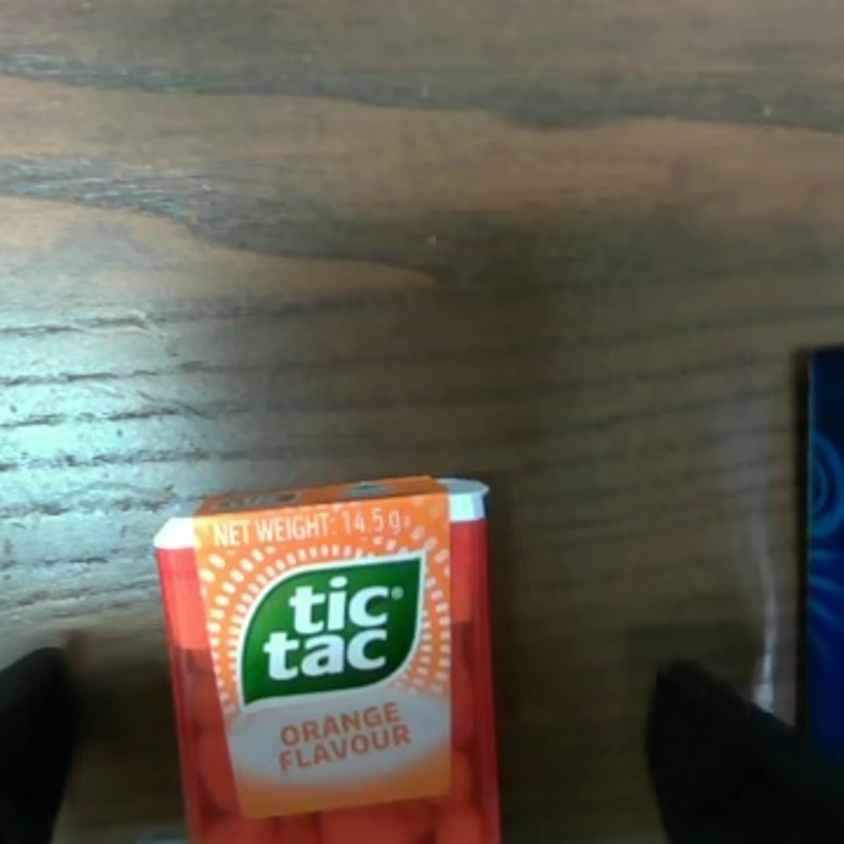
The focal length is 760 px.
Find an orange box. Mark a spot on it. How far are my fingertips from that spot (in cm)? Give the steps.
Where the fingertips would meet: pixel (346, 705), depth ≈ 9.6 cm
Orange box: pixel (327, 620), depth ≈ 8.5 cm
Ahead = object depth - fingertip depth = 8.5 - 9.6 = -1.1 cm
Right of the fingertips ≈ -0.2 cm
Down from the fingertips ≈ -1.4 cm
Total distance = sqrt(ahead^2 + right^2 + down^2) = sqrt((-1.1)^2 + (-0.2)^2 + (-1.4)^2) = 1.8 cm
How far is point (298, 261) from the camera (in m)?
0.103
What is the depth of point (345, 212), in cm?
10.4
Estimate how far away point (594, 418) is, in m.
0.108
